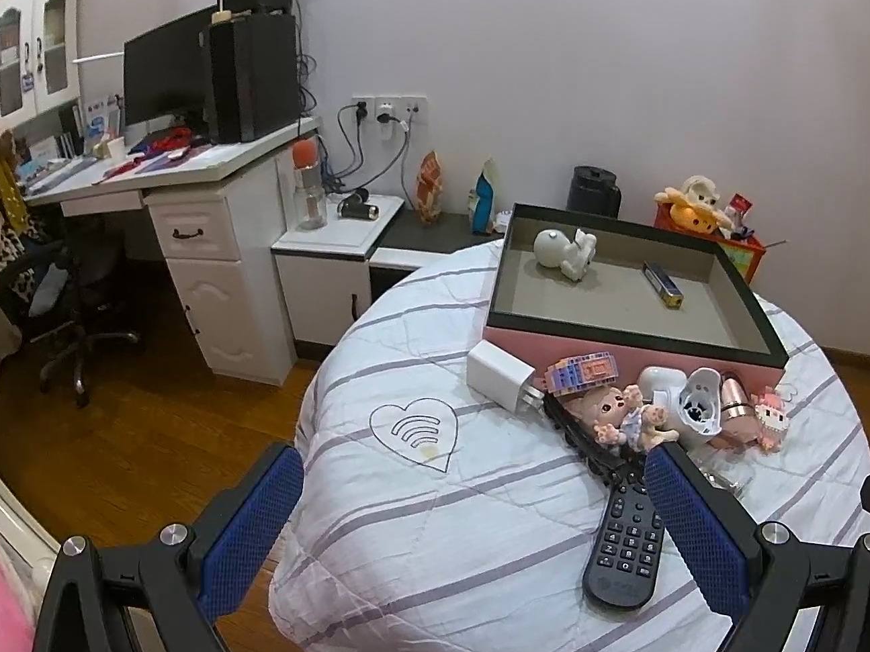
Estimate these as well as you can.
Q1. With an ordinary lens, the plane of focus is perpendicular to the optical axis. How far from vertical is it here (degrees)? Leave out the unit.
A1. 39

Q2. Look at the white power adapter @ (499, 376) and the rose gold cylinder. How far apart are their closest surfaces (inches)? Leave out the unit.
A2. 5.7

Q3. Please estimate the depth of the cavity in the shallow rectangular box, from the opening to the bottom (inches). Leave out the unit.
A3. 2.0

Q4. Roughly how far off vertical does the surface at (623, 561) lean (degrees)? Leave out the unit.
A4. 87

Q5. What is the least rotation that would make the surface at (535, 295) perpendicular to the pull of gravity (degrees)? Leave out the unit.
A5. 1

